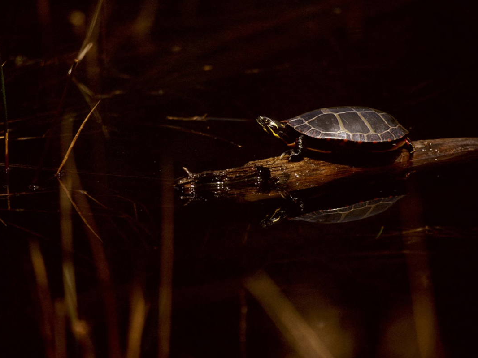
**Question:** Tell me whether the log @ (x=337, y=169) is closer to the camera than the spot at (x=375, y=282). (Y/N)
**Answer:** N

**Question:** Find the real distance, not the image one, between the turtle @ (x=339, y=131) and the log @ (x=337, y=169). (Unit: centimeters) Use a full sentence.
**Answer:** The estimated distance from the log @ (x=337, y=169) to the turtle @ (x=339, y=131) is 4.7 centimeters.

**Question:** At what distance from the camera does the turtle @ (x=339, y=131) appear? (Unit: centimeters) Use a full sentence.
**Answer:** The distance between the lens and the turtle @ (x=339, y=131) is 48.8 centimeters.

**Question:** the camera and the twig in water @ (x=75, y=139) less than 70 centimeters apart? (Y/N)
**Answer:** Y

